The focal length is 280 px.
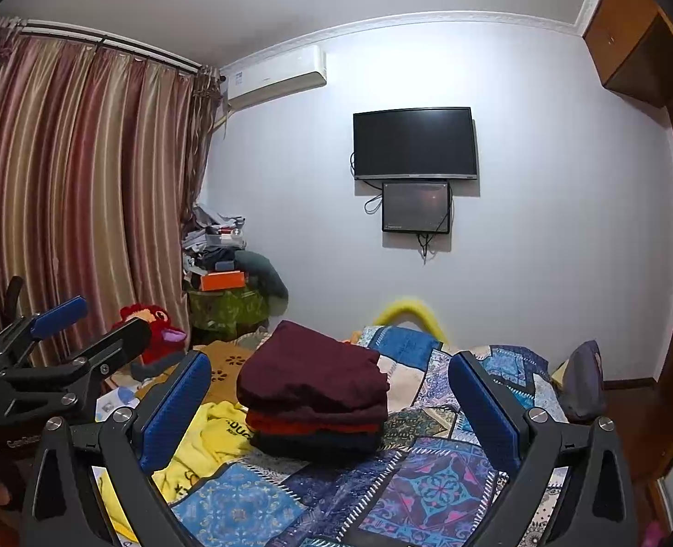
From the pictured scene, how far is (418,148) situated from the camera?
4.679 ft

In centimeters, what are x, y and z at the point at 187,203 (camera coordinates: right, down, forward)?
(-111.1, -52.9, 186.8)

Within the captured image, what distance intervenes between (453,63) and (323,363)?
5.934ft

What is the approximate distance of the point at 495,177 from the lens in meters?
1.34

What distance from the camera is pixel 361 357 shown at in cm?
55.6

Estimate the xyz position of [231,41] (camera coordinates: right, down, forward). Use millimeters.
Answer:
(-759, -1727, 1460)

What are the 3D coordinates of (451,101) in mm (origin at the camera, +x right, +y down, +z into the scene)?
(685, -1008, 1346)

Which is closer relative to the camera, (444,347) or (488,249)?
(444,347)

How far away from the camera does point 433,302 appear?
1.59 metres

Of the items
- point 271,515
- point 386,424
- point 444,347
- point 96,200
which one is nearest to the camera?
point 271,515

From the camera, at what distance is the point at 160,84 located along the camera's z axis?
54.37 inches

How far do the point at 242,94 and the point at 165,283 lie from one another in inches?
55.98

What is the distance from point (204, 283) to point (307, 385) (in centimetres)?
130.9

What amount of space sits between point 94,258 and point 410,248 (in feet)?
5.97

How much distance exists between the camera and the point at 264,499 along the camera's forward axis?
0.38m

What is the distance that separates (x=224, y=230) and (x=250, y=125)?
32.82 inches

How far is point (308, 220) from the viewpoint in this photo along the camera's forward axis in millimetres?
1810

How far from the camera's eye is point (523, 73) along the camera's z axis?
44.00 inches

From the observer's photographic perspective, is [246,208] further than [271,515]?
Yes

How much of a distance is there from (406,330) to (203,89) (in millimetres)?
2180

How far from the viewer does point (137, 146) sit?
4.348 ft

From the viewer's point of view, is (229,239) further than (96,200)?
Yes

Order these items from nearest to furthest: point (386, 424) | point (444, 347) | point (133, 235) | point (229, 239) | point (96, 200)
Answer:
point (386, 424) → point (444, 347) → point (96, 200) → point (133, 235) → point (229, 239)
